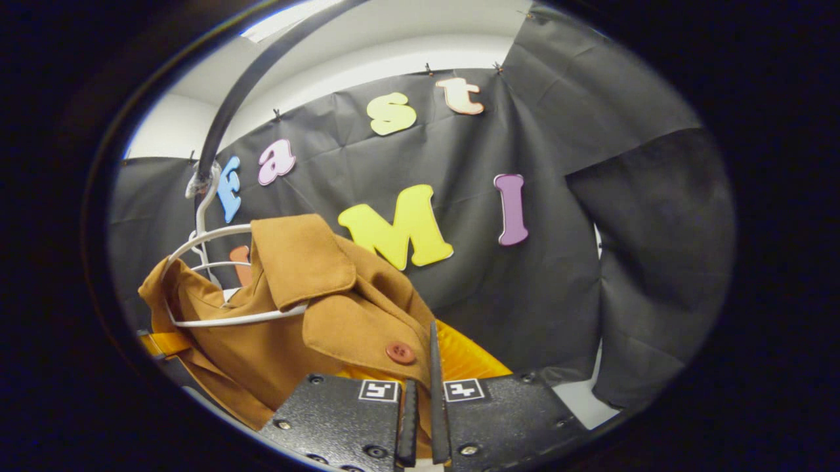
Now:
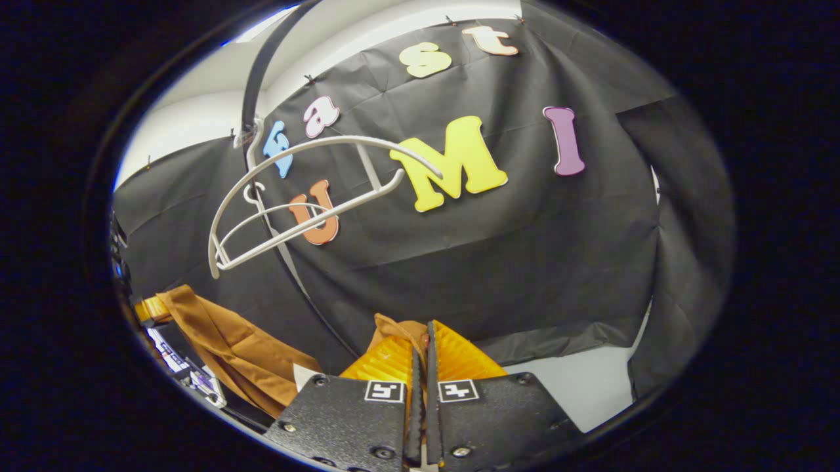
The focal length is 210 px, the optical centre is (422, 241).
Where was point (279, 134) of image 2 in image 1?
[233, 172]
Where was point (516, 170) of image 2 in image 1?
[462, 242]
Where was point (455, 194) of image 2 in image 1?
[401, 266]
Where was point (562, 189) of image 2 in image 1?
[506, 257]
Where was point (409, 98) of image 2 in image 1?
[367, 157]
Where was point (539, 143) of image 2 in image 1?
[487, 214]
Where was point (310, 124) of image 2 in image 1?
[264, 169]
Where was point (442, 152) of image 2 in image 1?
[391, 222]
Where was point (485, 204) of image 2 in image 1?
[430, 275]
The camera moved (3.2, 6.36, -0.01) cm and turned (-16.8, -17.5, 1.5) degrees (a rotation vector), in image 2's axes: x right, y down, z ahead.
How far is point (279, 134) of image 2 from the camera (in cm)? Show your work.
Match in image 1: (233, 172)
Lens distortion: too large to triangulate
Estimated depth ≈ 77.0 cm
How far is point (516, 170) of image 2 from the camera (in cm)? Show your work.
Match in image 1: (462, 242)
Lens distortion: too large to triangulate
Estimated depth ≈ 63.0 cm
